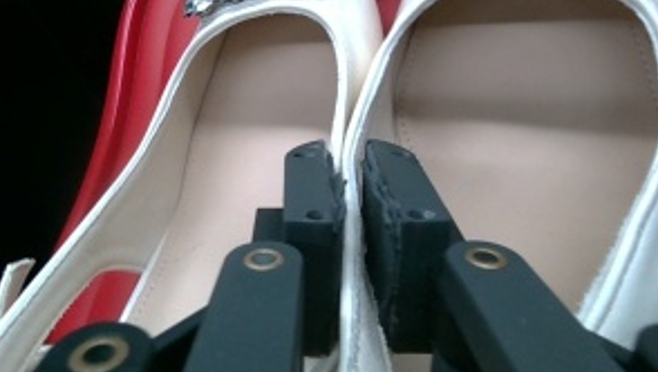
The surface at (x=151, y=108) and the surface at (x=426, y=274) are 191 mm apart.
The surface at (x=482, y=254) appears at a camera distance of 74 mm.
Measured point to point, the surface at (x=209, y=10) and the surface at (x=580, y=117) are 117 mm apart.
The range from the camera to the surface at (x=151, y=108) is 231 mm.
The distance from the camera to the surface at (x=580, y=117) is 135 mm.
